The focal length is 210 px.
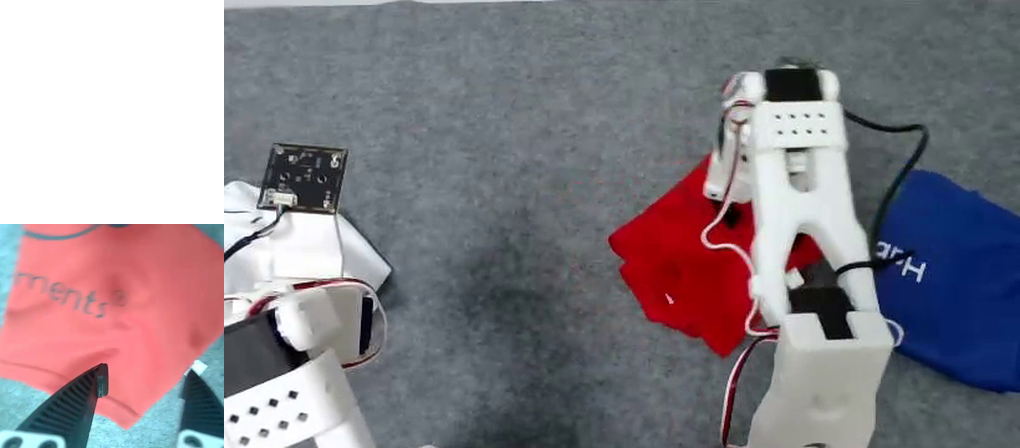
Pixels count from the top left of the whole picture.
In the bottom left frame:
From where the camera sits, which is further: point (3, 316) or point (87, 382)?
point (3, 316)

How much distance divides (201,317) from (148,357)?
0.054 m

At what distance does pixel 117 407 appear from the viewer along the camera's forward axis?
198 millimetres

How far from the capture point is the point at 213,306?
0.153 m

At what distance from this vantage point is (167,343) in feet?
0.555

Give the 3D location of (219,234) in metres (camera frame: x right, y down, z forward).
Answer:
(0.072, -0.068, 0.138)

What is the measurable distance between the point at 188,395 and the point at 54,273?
12.1 cm

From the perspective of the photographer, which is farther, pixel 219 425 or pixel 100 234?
pixel 100 234

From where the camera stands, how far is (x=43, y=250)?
0.148 meters

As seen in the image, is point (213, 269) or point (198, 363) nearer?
point (213, 269)

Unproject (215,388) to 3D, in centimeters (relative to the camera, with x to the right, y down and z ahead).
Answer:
(10.2, 5.1, 20.3)

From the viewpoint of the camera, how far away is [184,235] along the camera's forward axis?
13.6 cm

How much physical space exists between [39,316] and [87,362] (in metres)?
0.057

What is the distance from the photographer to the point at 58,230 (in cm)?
14.2

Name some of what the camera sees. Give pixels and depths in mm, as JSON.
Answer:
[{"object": "red cotton shirt", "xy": [123, 303], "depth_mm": 161}]

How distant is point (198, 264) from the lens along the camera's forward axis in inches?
5.64

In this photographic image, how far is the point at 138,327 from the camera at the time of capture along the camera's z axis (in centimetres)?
16.8

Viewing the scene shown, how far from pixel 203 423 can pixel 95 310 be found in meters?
0.112
